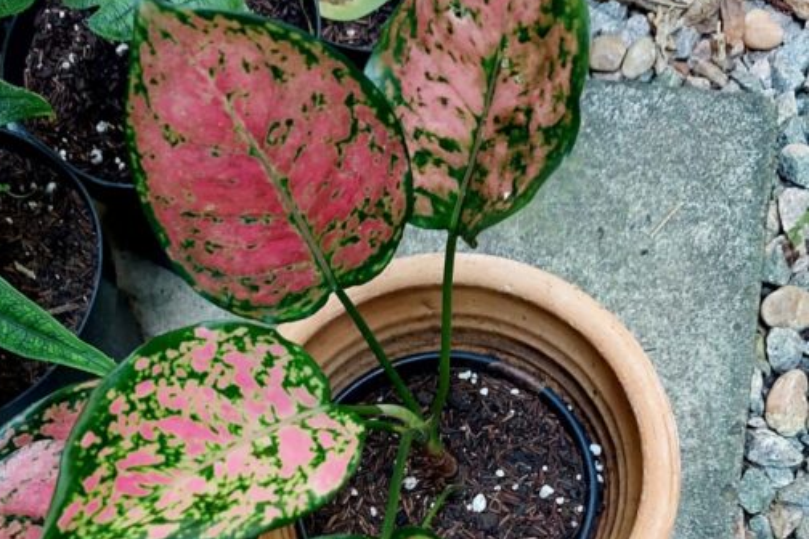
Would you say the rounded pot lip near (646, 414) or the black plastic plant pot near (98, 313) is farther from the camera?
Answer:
black plastic plant pot
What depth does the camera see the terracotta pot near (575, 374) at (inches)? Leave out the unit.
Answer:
30.5
